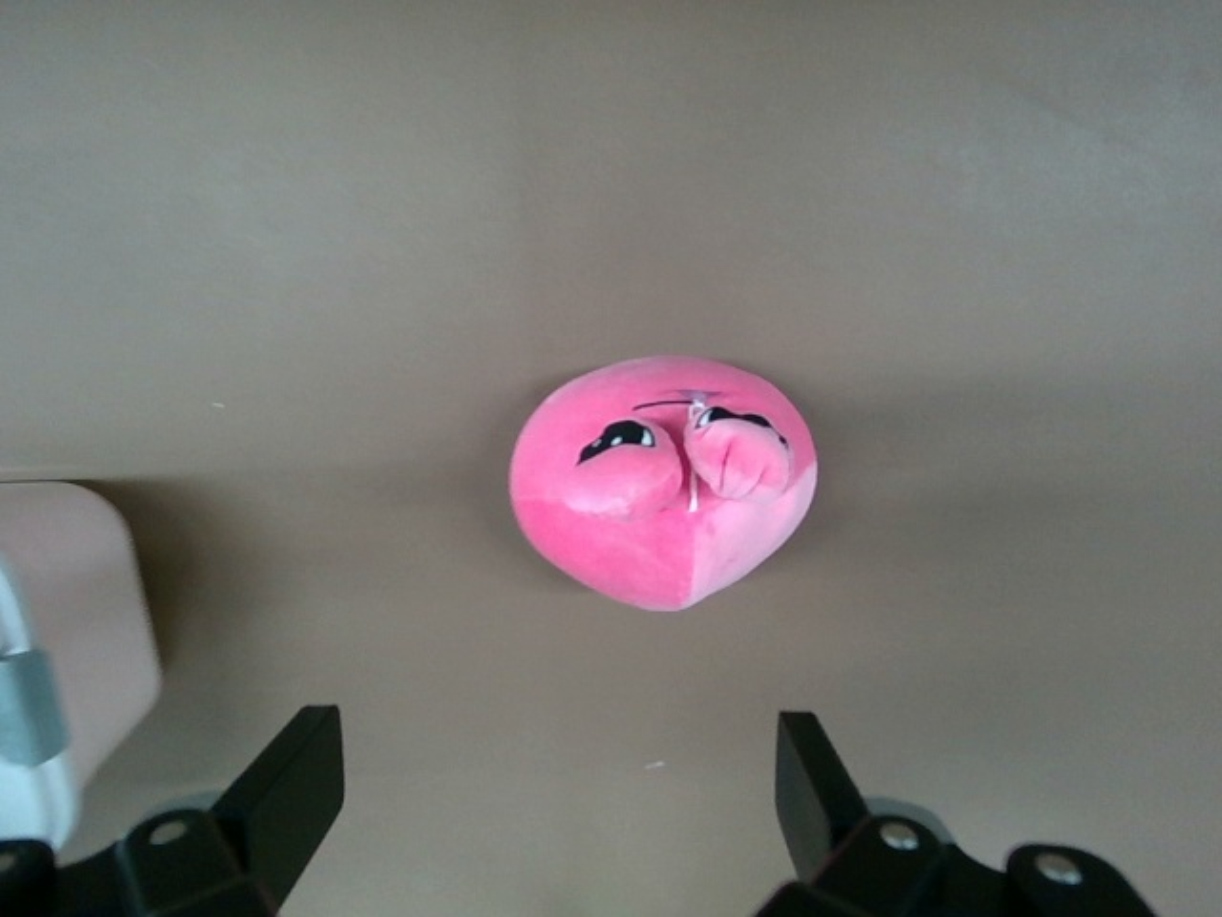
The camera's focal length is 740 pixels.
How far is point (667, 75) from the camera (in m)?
0.465
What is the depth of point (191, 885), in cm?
9.9
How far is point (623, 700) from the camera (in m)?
0.575
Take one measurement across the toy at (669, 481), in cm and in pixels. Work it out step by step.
Real span ≈ 15.4 cm
Endpoints: (570, 382), (754, 566)
Span in pixels = √((754 - 570)² + (566 - 382)²) = 260 px
